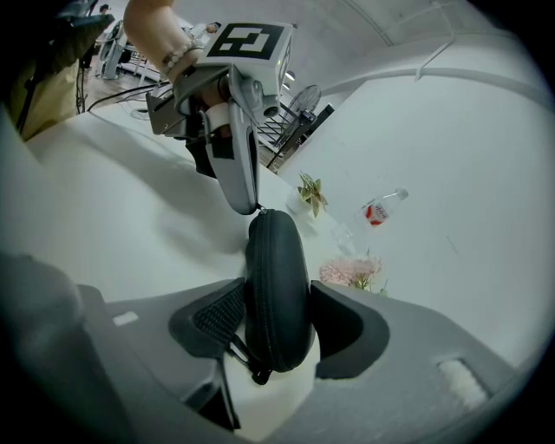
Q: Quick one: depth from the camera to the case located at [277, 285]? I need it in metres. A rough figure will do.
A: ~0.10 m.
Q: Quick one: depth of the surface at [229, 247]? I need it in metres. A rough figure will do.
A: ~0.14 m.
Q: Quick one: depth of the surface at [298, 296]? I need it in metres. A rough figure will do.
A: ~0.10 m.
